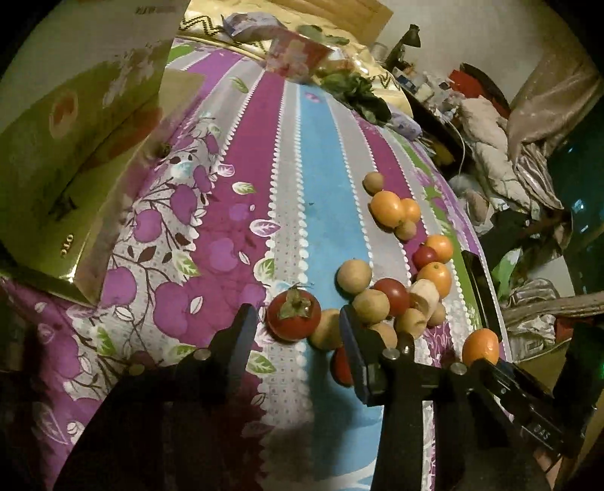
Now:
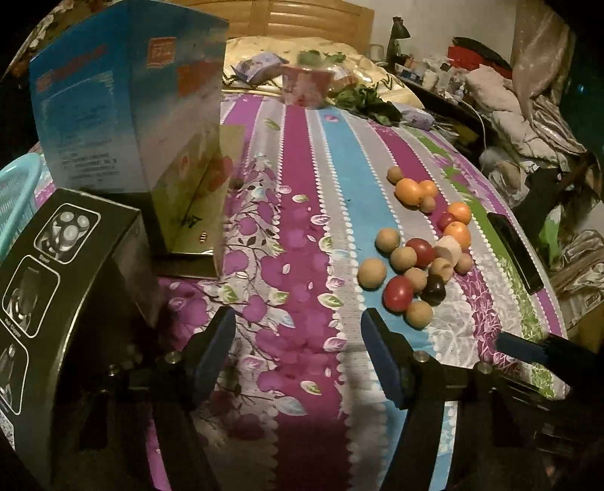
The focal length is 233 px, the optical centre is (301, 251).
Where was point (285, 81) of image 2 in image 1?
[274, 44]
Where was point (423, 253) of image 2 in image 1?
[397, 301]
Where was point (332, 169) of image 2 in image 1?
[298, 155]
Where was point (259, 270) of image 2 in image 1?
[151, 308]
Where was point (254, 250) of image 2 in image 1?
[148, 272]
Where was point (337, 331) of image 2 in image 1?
[262, 411]
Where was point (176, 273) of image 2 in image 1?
[42, 285]
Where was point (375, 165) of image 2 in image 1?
[351, 164]
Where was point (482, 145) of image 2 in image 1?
[456, 169]
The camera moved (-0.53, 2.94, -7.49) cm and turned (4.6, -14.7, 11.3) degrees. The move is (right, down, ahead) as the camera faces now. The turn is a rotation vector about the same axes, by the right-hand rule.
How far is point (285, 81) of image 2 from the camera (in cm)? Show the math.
Match in image 1: (274, 44)
Lens distortion: too large to triangulate
Estimated depth: about 43.0 cm
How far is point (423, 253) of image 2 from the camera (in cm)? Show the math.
Match in image 1: (397, 301)
Lens distortion: too large to triangulate
Estimated depth: about 20.6 cm
